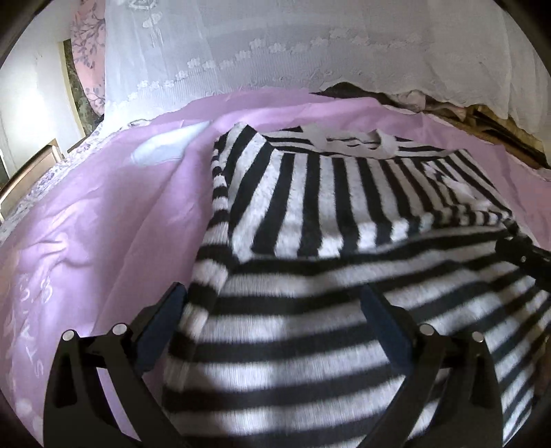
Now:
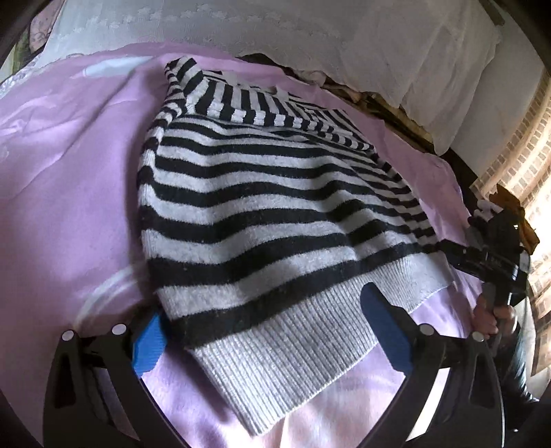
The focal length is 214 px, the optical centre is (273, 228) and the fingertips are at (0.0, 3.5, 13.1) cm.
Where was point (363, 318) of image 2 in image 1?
out of view
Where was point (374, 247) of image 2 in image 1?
out of view
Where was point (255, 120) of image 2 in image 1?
[359, 245]
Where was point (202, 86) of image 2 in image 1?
[265, 186]
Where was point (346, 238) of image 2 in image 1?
out of view
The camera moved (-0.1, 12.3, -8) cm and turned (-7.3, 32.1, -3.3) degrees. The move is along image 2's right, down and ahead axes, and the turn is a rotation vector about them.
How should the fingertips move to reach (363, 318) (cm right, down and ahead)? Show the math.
In image 1: out of view, so can't triangulate
Estimated depth ≈ 12.2 cm
Right of the camera ≈ 5.9 cm
Down from the camera ≈ 5.9 cm
Offset = (right, down, depth) - fingertips = (5.9, 5.9, 12.2) - (0.0, 3.5, 13.1) = (5.9, 2.4, -0.9) cm
If I closed now, would that point be between the fingertips? no
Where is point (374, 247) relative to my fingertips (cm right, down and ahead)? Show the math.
In image 1: out of view, so can't triangulate
Estimated depth ≈ 16.6 cm
Right of the camera ≈ 8.6 cm
Down from the camera ≈ 1.6 cm
Offset = (right, down, depth) - fingertips = (8.6, 1.6, 16.6) - (0.0, 3.5, 13.1) = (8.6, -1.9, 3.5) cm
If I closed now, would that point be between the fingertips? no
